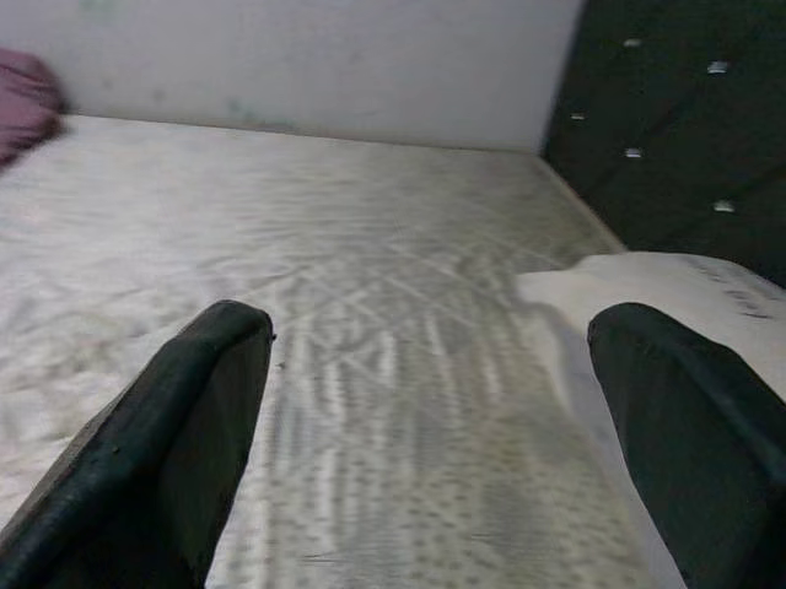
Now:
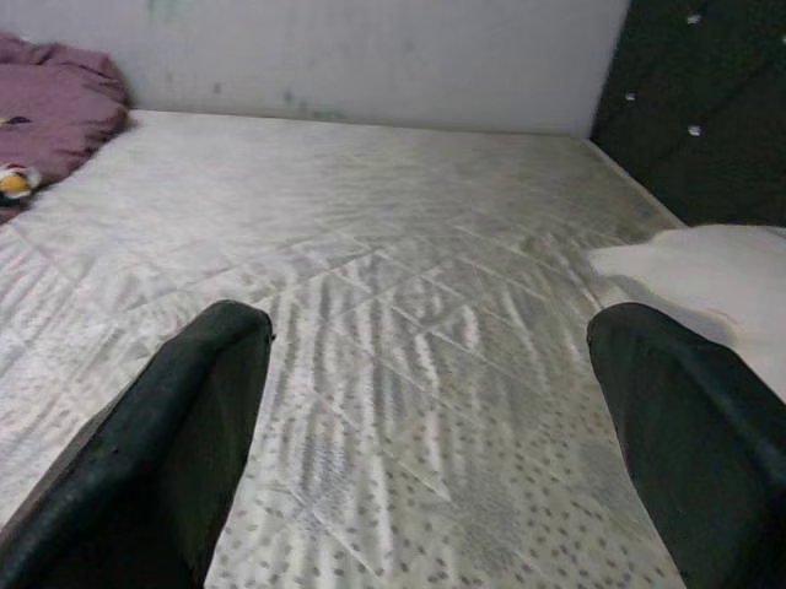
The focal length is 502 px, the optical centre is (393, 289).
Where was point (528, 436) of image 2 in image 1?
[430, 476]
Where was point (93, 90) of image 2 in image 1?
[19, 94]
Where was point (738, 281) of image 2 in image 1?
hidden
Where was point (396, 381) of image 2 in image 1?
[297, 415]
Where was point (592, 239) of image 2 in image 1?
[528, 261]
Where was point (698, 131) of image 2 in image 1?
[638, 154]
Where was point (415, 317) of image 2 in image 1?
[330, 344]
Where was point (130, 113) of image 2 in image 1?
[63, 119]
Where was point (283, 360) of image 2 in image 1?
hidden
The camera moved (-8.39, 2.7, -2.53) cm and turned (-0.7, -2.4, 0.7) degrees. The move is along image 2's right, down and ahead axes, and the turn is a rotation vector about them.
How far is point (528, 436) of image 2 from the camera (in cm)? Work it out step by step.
Match in image 1: (430, 476)
Lens distortion: small
Corrected for the turn = (430, 476) rotated by (0.7, 2.4, -0.7) degrees = (453, 469)
Parallax in x = 453 - 528 = -75 px
Pixels from centre = 453 - 393 = 60 px
Depth = (focal length × move right - pixels from centre × move ahead) / parallax = (502 × (-8.39) - 60 × (-2.53)) / (-75) = (-4211.78 - (-151.8)) / (-75) = -4059.98 / (-75) = 54.1 cm
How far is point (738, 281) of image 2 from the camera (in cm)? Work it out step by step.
Match in image 1: hidden, so can't triangulate
Estimated depth ≈ 56.6 cm
